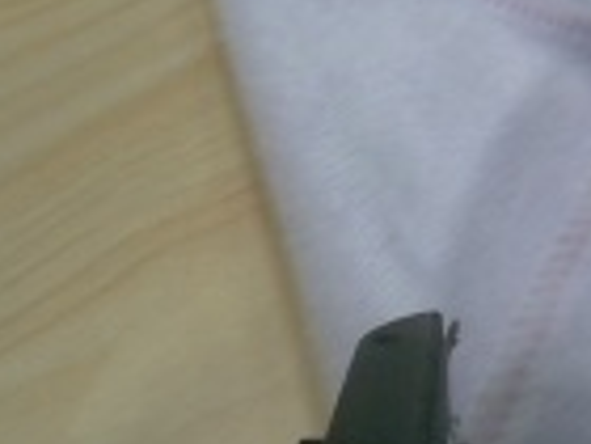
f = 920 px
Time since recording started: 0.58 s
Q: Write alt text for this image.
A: A blurry close-up of a dark gripper finger over white stitched cloth on a light wood surface.
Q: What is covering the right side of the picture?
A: It is a piece of pale white fabric with faint pinkish stitching.
Q: What's the range from the camera to point (394, 86)? Report lengths in millimetres.
A: 181 mm
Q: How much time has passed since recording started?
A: 0.58 s
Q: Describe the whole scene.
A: A pale white cloth with faint pinkish stitching lies on a light wooden surface with visible grain. A dark gripper finger reaches in from the bottom edge over the cloth. The picture is blurry overall.
